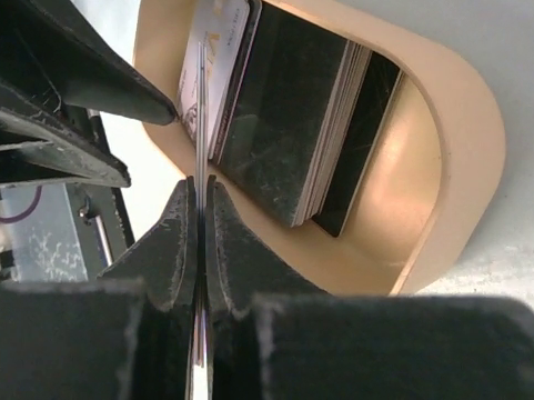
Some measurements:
<question>What is the fingertip distance to the beige oval tray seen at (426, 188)?</question>
<answer>About 3.4 inches.</answer>
